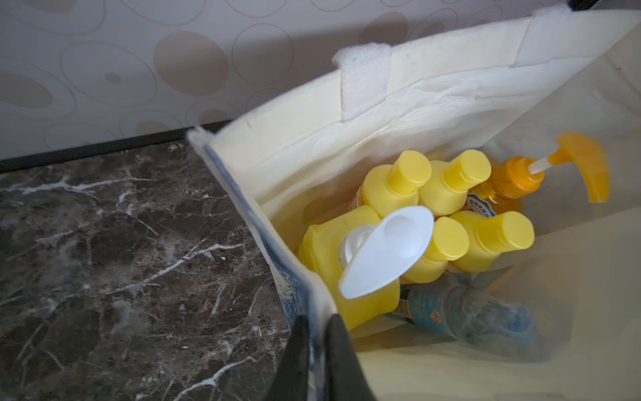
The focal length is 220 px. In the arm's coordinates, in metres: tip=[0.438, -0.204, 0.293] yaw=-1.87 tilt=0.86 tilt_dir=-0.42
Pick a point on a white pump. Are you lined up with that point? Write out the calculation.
White pump: pixel (364, 256)
Where the gripper would land if lowered vertically: (318, 327)
Offset right in the image ~ 0.020 m
Offset up in the image ~ 0.027 m
Image right, in the arm's axes = (cos(yaw), sin(yaw)) = (cos(-1.87), sin(-1.87)) = (-0.295, -0.956)
Image up, in the arm's axes = (-sin(yaw), cos(yaw)) = (0.956, -0.295)
Move = offset right * image right + offset up * image up = 0.020 * (-0.295, -0.956) + 0.027 * (0.956, -0.295) = (0.020, -0.027) m
Goal = tip + move = (0.438, -0.204) + (0.020, -0.027) = (0.458, -0.231) m
Distance to move = sqrt(0.020**2 + (-0.027)**2) = 0.034 m
Lined up (within 0.02 m)? 0.034 >= 0.02, so no
